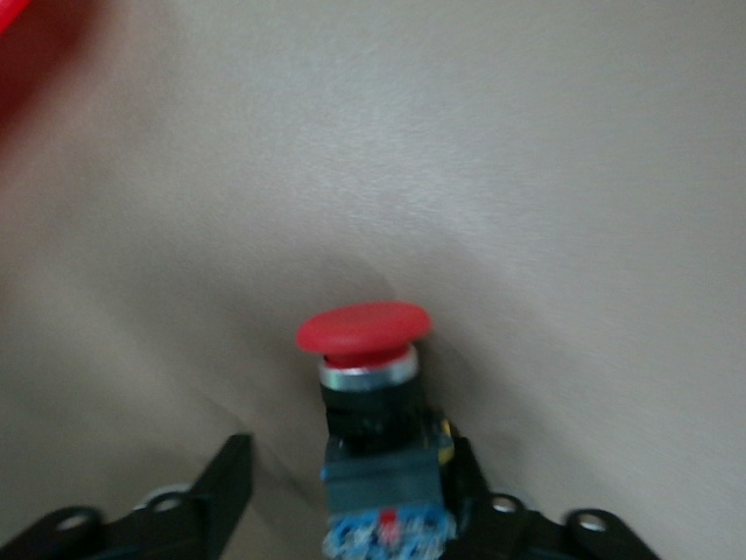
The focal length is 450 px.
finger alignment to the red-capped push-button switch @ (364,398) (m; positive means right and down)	[0.007, -0.035]
